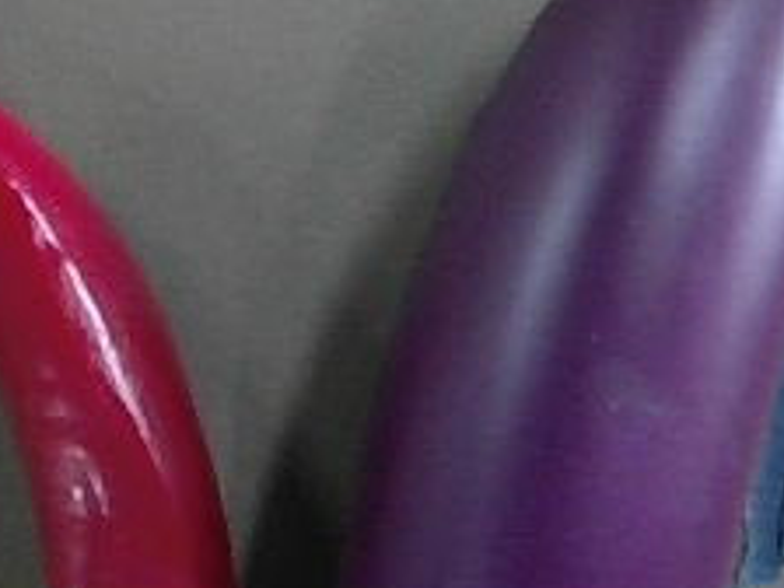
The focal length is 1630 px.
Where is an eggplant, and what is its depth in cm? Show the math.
Location: (568, 425)
Opposite edges: (361, 482), (737, 547)
Apparent span = sqrt((737 - 361)^2 + (547 - 482)^2) = 382 px
Actual span: about 3.9 cm
Distance from the camera = focal length * actual span / apparent span = 1630 * 3.9 / 382 = 16.6 cm
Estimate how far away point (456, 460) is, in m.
0.167
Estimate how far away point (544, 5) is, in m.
0.185
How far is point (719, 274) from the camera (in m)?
0.165
